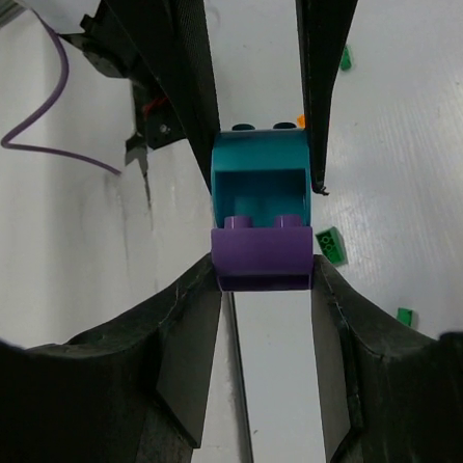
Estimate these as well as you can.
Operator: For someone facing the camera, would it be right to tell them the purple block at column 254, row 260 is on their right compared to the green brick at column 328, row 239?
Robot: Yes.
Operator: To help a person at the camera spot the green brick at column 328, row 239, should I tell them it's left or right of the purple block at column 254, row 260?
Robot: Right.
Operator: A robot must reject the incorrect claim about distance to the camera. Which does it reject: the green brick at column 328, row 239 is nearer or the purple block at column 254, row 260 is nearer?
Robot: The green brick is nearer.
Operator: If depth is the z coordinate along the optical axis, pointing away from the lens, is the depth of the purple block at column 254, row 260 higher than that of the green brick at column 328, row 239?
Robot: No.
